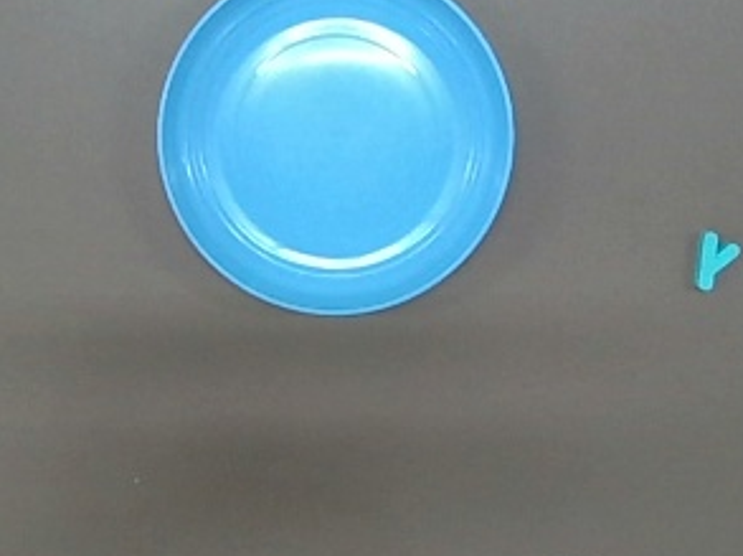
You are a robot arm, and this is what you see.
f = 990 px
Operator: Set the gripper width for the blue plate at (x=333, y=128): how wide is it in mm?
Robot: 196 millimeters.
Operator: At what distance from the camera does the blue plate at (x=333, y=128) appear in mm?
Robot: 561 millimeters.
